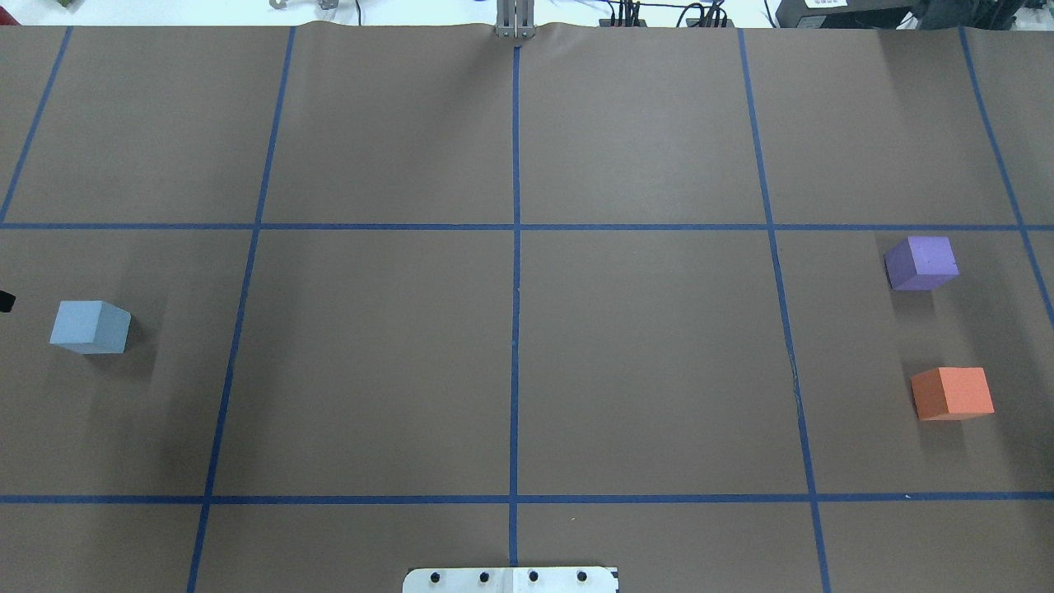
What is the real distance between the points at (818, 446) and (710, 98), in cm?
58.8
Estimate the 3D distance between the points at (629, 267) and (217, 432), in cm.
63.0
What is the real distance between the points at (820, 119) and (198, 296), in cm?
103.9
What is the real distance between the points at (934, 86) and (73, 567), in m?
1.482
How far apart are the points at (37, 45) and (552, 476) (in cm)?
115.4
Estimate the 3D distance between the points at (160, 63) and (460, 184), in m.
0.583
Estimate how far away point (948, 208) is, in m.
0.924
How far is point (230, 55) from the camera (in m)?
1.018
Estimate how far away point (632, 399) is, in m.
0.807
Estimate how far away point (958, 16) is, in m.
1.143
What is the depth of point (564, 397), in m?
0.808
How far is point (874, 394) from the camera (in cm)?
81.8
